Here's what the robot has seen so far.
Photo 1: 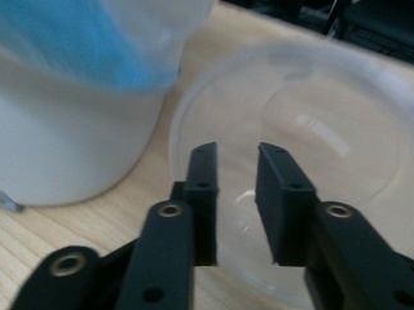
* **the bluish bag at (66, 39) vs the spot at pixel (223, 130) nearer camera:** The bluish bag at (66, 39)
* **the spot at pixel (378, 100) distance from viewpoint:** 10.8 inches
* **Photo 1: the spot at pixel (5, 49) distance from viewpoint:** 3.2 inches
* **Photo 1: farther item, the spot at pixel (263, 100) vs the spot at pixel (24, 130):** The spot at pixel (263, 100)
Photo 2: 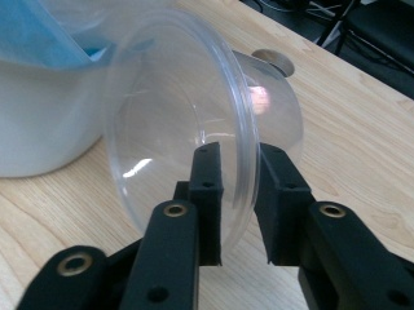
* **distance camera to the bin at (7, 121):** 5.2 inches
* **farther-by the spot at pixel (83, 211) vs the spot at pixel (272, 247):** 3.7 inches
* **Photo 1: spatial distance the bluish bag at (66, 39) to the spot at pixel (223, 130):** 6.3 inches
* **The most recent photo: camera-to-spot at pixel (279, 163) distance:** 3.5 inches
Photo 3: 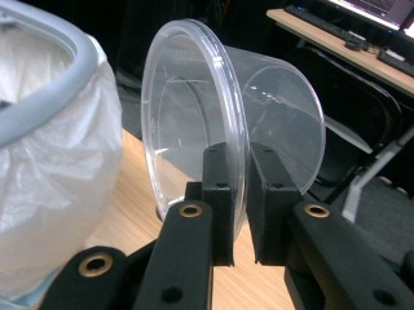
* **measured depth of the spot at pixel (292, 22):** 47.9 inches
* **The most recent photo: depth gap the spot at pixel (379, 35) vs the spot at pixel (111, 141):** 45.0 inches
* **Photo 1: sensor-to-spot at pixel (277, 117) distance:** 9.7 inches
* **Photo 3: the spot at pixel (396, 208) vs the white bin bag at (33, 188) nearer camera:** The white bin bag at (33, 188)
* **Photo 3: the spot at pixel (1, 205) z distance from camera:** 5.3 inches
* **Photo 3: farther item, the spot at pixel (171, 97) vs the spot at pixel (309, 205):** The spot at pixel (171, 97)
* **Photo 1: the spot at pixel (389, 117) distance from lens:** 10.2 inches
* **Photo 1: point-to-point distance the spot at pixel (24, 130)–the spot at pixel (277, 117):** 7.5 inches
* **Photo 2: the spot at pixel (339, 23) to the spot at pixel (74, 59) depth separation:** 32.4 inches
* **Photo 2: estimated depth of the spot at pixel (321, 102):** 11.1 inches
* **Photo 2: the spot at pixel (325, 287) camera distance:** 2.6 inches
